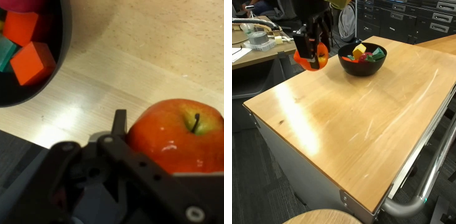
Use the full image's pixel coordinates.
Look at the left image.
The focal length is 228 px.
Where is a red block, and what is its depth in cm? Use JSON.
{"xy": [32, 63], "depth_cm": 21.6}
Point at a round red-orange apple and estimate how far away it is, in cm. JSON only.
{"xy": [183, 140], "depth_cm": 13.2}
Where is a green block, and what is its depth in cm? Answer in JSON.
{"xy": [1, 52], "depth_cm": 22.5}
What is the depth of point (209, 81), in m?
0.256
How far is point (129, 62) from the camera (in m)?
0.258
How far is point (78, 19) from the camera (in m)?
0.245
